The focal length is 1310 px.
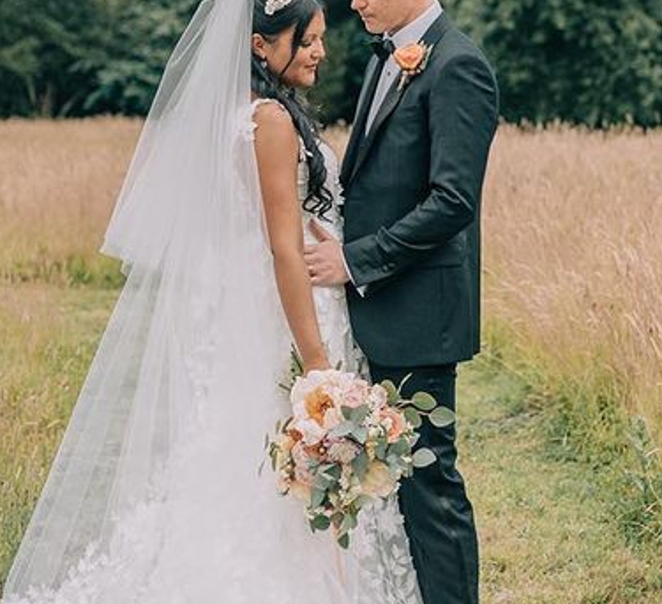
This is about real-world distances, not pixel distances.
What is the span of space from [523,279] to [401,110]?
194 inches

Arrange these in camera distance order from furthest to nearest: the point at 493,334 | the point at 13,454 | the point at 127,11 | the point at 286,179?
the point at 127,11
the point at 493,334
the point at 13,454
the point at 286,179

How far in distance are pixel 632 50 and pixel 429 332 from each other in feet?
83.9

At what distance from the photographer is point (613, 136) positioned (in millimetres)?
14846

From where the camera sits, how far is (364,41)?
125ft

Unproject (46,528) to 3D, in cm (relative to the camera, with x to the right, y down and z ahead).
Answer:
(-84, 67, 388)

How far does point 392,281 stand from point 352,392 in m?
0.58

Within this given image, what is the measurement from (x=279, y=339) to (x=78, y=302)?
22.3 feet

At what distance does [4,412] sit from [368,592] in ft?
9.18

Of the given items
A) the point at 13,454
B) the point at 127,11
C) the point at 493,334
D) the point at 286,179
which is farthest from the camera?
the point at 127,11

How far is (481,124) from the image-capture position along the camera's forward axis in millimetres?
3701

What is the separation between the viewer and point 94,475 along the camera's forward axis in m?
3.84

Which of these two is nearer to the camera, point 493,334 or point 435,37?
point 435,37

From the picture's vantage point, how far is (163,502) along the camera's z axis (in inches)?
147

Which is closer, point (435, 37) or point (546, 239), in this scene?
point (435, 37)

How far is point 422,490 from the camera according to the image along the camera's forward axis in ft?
12.8

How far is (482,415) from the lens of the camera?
7.50 meters

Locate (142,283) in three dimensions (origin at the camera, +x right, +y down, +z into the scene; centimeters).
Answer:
(-57, -6, 395)

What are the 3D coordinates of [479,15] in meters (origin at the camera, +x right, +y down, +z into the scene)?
(3.16, -6.11, 27.75)

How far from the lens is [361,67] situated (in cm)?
3947

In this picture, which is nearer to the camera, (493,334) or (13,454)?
(13,454)

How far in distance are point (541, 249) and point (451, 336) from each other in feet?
17.2

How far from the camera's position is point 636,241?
321 inches
